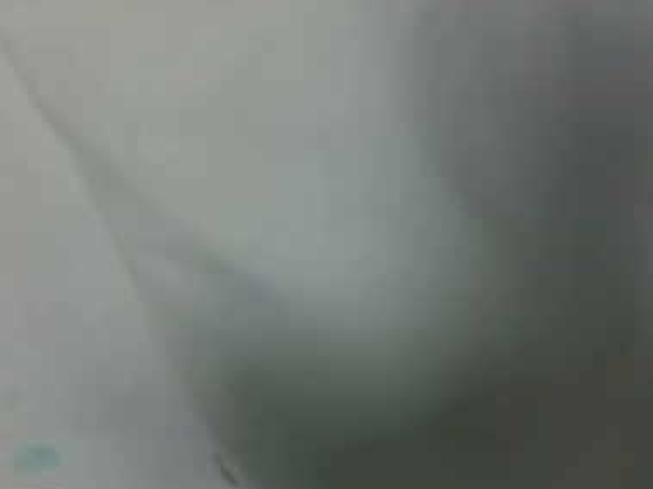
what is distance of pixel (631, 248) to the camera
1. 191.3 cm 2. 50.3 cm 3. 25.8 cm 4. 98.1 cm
3
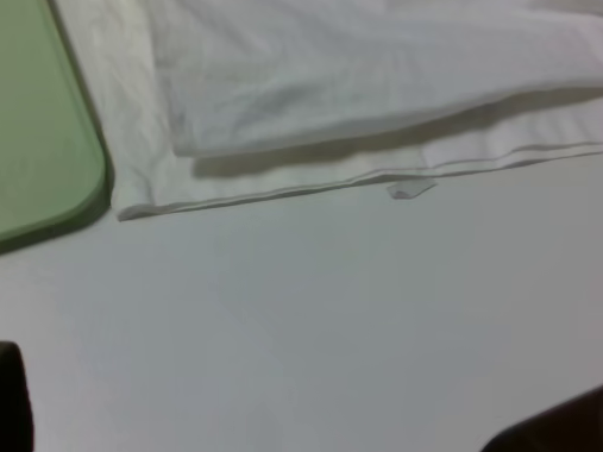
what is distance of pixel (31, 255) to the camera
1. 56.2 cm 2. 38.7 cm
2
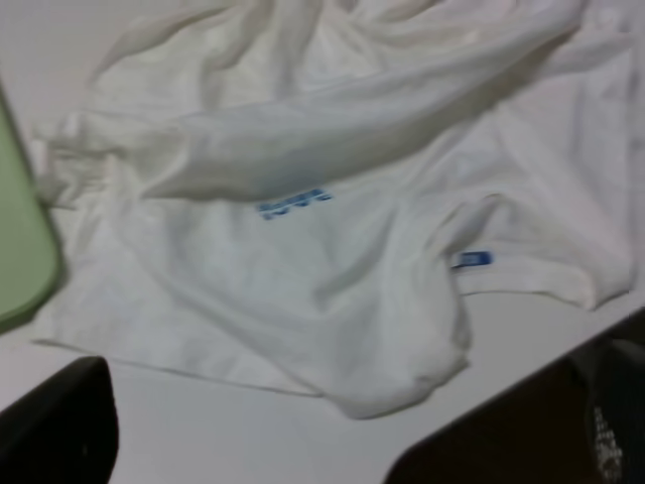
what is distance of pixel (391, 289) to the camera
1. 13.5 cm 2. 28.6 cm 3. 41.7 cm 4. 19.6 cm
3
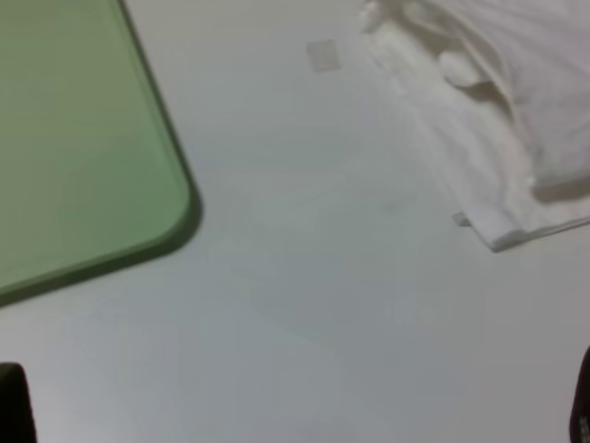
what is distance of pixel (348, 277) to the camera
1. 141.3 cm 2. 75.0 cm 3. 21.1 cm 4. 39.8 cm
4
